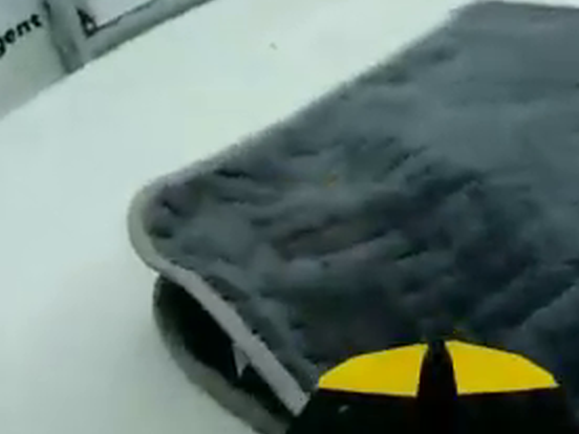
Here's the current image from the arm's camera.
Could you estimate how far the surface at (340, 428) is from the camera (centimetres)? 8 cm.
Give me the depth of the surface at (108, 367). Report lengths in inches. 7 in.
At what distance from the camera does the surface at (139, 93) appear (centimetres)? 50 cm.
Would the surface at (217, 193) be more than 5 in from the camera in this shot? Yes.
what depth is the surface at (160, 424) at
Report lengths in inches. 6 in.
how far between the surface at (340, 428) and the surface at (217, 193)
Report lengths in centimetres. 14 cm.
